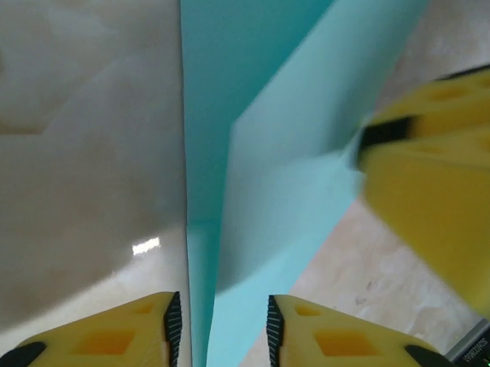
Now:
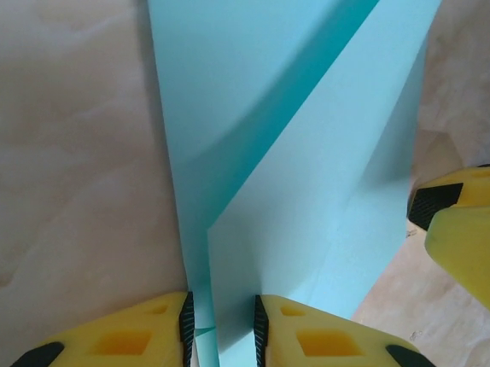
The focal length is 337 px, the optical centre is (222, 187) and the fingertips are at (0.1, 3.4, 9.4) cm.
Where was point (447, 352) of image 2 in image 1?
[397, 311]
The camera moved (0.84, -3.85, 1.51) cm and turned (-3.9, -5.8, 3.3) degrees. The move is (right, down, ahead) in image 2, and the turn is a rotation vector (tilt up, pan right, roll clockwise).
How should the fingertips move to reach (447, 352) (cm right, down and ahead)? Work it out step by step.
Same point in image 1: (397, 311)
Lens distortion: small
Without the rotation = (397, 311) rotated by (3.9, 5.8, -3.3) degrees = (445, 281)
Parallax in y = 281 - 352 = -71 px
Pixels from centre = 281 - 187 = 94 px
Depth = (focal length * move down - pixels from centre * move ahead) / parallax = (337 * (-3.85) - 94 * 1.51) / (-71) = (-1297.45 - 141.94) / (-71) = -1439.39 / (-71) = 20.3 cm
Right of the camera ~ 13.8 cm
Down from the camera ~ 10.1 cm
Offset = (right, down, depth) - fingertips = (13.8, 10.1, 20.3) - (0.1, 3.4, 9.4) = (13.7, 6.7, 10.9) cm
Between the fingers? no
